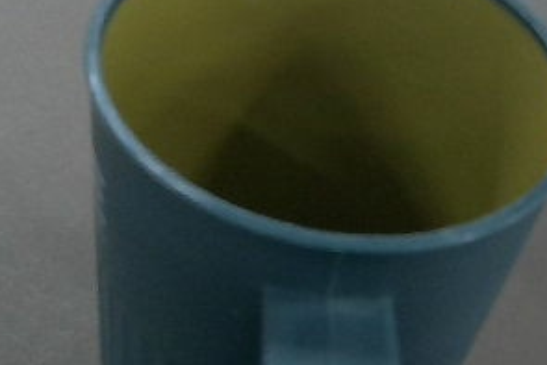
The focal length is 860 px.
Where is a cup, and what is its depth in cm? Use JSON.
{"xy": [338, 123], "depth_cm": 20.2}
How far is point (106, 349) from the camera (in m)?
0.171
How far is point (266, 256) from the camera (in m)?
0.117
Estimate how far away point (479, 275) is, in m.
0.128
